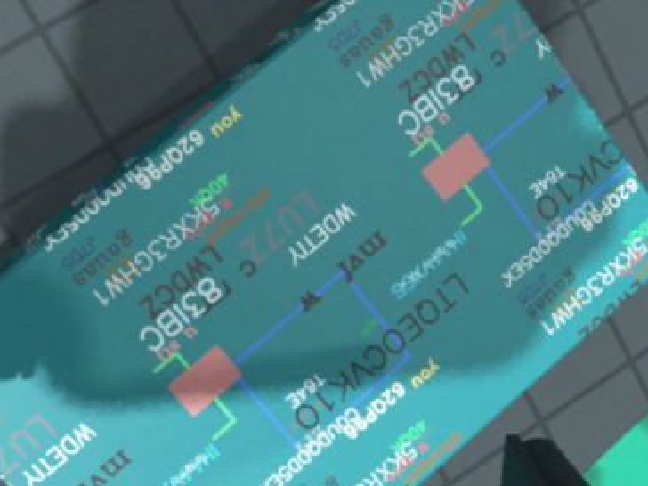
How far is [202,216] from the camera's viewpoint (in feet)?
0.54

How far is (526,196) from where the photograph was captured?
180mm

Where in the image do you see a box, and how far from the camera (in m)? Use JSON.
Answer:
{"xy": [298, 294], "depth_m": 0.171}

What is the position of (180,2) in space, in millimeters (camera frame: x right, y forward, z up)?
(-27, 185, 45)

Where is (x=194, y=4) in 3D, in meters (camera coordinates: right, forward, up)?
(-0.024, 0.186, 0.044)

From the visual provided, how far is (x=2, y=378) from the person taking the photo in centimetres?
16.0

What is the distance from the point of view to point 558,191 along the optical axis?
18.2cm

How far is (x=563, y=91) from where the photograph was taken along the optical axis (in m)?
0.18

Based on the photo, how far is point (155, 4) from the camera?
18.4cm

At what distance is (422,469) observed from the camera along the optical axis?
0.18 meters

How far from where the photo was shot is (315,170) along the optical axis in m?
0.17
